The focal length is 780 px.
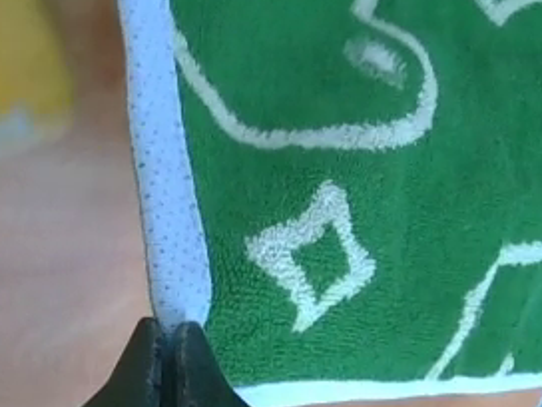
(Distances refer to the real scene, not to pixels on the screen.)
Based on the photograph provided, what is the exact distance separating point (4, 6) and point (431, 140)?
0.145 metres

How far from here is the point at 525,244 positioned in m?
0.307

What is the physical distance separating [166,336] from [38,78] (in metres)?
0.132

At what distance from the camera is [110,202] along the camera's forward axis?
27.4 centimetres

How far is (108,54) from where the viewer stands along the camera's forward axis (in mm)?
255

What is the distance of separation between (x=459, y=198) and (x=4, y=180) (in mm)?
156

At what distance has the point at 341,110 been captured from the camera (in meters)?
0.253

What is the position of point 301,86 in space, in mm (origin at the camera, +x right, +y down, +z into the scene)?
(9, -36, 248)

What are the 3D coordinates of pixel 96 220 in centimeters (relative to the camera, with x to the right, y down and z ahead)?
(-6.3, 0.6, 27.3)

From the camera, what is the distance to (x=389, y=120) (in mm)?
262

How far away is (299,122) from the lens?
243 mm

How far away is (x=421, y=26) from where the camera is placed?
0.924 feet

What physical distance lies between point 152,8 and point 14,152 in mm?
100

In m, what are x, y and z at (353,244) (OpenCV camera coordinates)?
(0.025, 0.013, 0.244)

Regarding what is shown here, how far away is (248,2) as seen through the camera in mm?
245

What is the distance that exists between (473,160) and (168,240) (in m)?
0.166

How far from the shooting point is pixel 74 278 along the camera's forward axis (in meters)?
0.277

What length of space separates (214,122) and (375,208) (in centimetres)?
6.1
